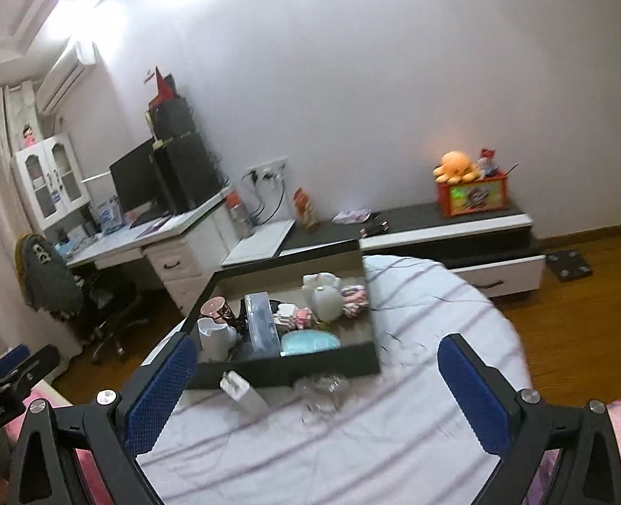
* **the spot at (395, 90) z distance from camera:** 1.175 meters
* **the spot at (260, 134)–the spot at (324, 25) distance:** 0.674 meters
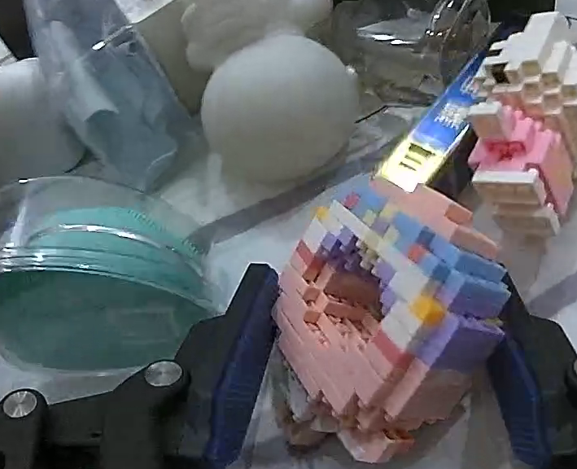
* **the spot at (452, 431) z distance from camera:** 0.105 meters
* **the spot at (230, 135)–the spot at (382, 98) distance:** 0.054 meters
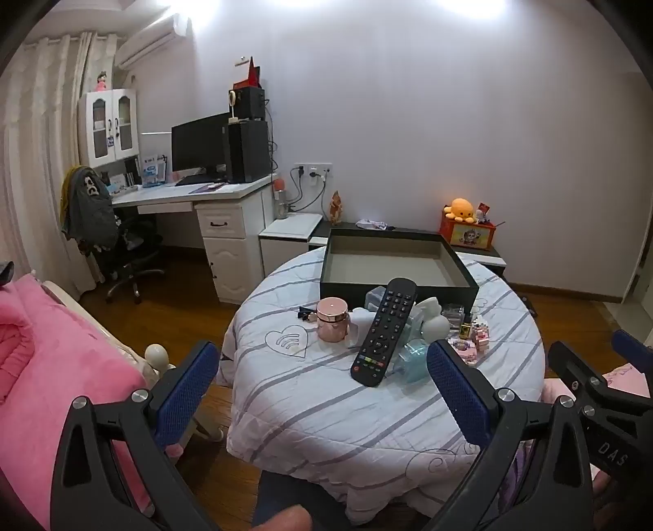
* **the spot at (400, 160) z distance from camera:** 1.409 meters
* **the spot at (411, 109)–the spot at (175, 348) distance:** 1.969 meters
